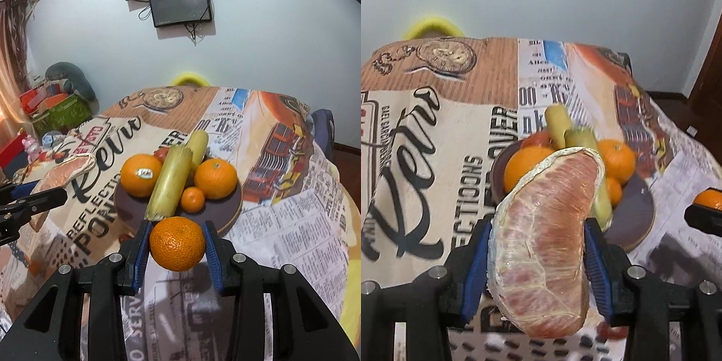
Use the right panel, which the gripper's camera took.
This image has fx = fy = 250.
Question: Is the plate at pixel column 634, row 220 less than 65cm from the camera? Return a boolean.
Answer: True

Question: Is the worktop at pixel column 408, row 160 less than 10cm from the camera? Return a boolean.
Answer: False

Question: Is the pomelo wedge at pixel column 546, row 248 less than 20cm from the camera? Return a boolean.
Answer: True

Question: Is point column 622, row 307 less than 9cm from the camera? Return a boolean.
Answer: True

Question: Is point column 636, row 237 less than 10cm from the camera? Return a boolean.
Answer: False

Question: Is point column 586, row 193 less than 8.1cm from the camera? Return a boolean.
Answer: False

